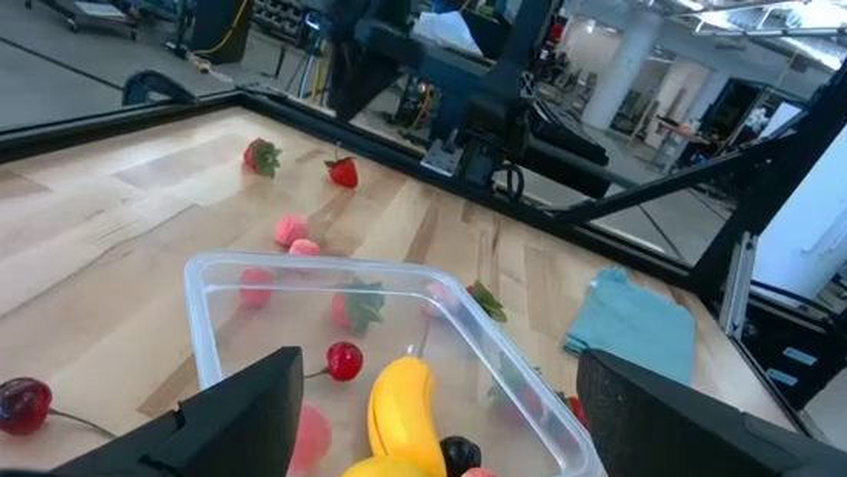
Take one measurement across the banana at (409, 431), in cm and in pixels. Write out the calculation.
Physical size ≈ 3.4 cm
Edge pixels: (369, 439), (434, 427)
Size in the image = √((434 - 369)² + (439 - 427)²) = 66 px
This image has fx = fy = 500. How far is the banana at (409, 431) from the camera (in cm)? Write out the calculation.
Distance = focal length · physical size / size in the image = 500 · 3.4 / 66 = 25.8 cm
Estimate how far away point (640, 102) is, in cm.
363.6
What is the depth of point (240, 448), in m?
0.07
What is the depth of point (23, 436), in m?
0.23
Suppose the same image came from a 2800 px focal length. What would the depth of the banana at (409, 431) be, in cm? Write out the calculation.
Distance = focal length · physical size / size in the image = 2800 · 3.4 / 66 = 144.2 cm
